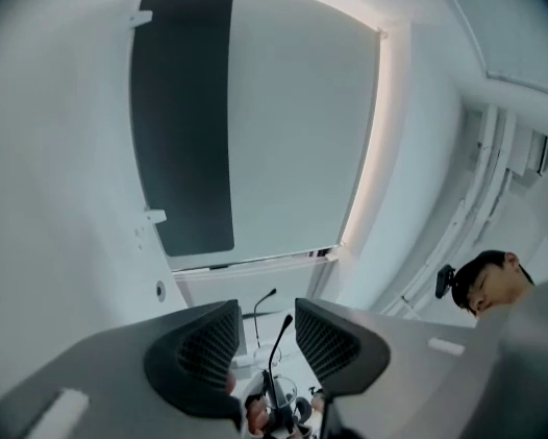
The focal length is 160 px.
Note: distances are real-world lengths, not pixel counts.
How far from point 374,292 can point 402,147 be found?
4.870 ft

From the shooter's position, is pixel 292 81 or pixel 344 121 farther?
pixel 344 121

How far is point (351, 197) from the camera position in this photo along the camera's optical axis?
860 mm

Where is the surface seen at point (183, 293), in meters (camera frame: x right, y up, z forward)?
(-0.599, -0.489, 0.897)

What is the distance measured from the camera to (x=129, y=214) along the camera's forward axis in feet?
0.988

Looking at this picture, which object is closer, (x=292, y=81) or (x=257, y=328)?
(x=292, y=81)

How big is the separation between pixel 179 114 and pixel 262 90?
1.067 feet

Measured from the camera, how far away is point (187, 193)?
0.399 metres

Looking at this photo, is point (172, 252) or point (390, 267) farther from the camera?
point (390, 267)

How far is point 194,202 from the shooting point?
0.417 m

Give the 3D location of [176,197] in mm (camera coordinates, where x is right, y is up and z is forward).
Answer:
(-270, 63, 394)

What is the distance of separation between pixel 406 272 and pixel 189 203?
6.812ft

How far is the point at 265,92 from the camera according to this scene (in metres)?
0.481

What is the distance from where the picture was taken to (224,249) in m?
0.518

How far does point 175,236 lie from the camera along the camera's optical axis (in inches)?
17.44

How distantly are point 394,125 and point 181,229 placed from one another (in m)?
1.012

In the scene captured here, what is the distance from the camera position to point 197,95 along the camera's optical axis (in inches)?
11.68
